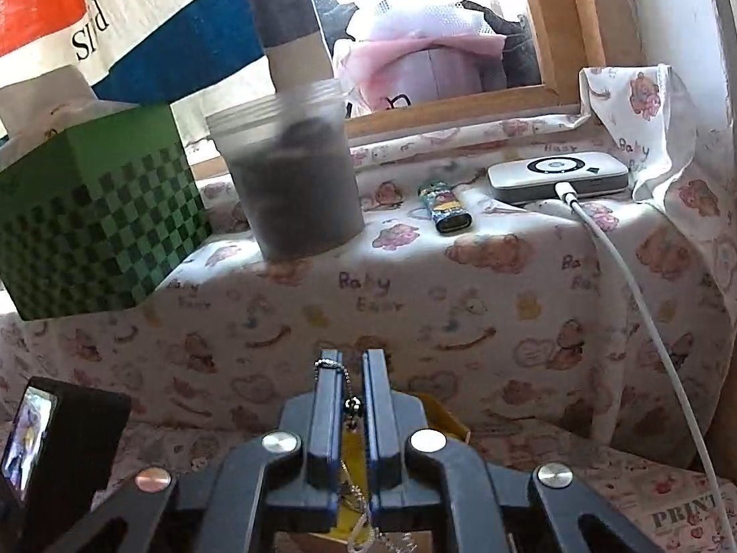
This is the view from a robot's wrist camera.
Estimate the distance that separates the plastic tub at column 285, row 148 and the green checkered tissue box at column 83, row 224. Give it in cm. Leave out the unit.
14.6
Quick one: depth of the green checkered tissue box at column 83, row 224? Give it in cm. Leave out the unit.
23.4
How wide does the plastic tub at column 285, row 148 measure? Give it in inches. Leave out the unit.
3.0
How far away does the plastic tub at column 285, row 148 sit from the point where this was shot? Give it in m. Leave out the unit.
0.236
